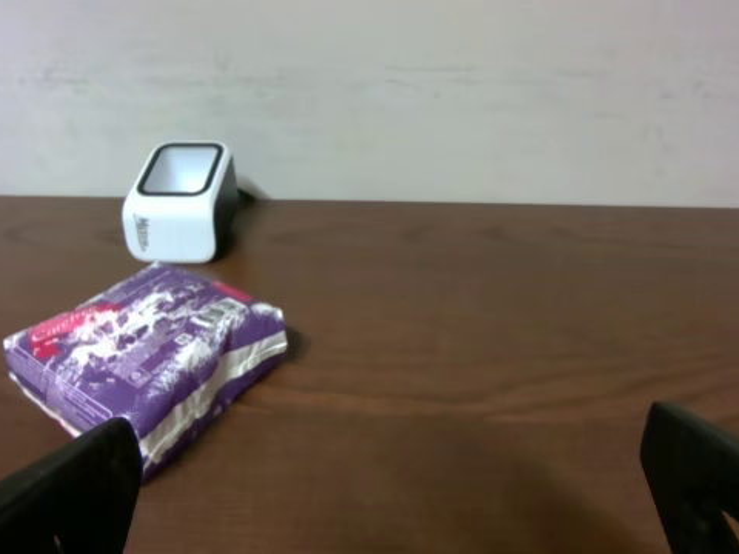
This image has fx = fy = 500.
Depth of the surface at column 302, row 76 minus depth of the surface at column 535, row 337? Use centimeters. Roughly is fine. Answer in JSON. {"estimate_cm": 16}
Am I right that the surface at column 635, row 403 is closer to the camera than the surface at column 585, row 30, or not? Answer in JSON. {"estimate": true}
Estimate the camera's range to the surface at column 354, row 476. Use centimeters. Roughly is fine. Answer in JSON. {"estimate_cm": 28}
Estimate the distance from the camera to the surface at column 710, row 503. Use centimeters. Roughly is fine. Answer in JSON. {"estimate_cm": 8}
